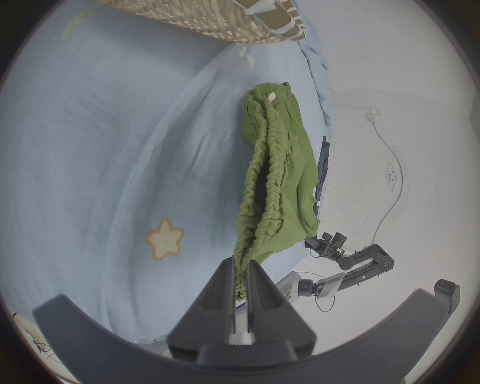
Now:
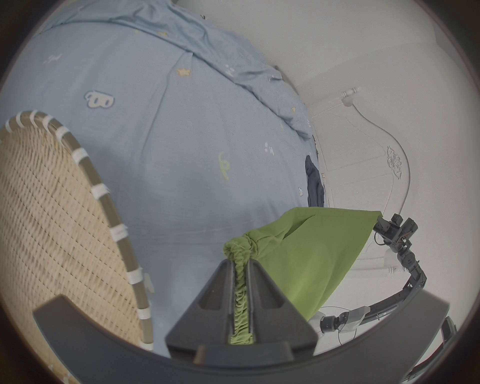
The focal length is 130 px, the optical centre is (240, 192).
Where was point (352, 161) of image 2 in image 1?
[356, 162]
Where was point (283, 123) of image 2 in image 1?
[317, 99]
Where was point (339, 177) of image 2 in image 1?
[341, 170]
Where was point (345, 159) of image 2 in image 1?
[351, 158]
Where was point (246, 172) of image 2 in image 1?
[299, 91]
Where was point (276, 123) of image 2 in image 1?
[314, 92]
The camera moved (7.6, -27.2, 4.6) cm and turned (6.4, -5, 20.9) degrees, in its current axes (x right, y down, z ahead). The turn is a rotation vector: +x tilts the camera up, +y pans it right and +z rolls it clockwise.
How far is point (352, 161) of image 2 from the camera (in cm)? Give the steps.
Same point in image 1: (356, 162)
Lens distortion: too large to triangulate
Depth by eye ~ 74.1 cm
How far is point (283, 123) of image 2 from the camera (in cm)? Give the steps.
Same point in image 1: (317, 99)
Lens distortion: too large to triangulate
Depth by eye ~ 54.7 cm
